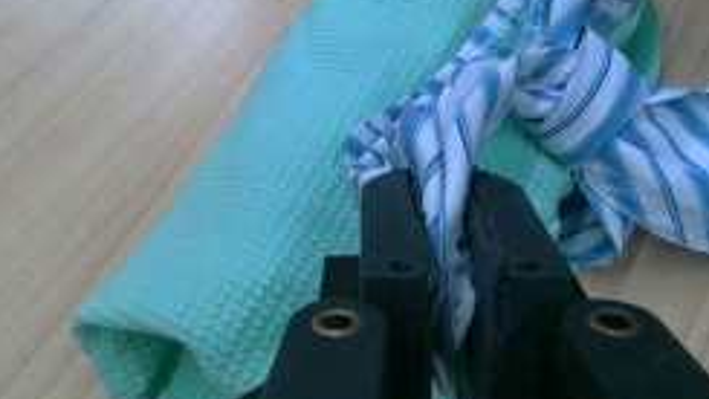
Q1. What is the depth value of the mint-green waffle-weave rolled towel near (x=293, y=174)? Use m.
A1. 0.153 m

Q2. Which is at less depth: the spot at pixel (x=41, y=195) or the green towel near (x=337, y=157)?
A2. The green towel near (x=337, y=157)

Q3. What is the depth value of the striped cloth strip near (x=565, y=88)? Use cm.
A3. 10.1 cm

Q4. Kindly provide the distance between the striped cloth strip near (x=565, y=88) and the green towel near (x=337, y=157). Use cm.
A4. 6.7 cm

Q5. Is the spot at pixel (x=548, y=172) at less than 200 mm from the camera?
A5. Yes

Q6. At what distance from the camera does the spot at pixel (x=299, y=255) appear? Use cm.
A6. 14.1 cm

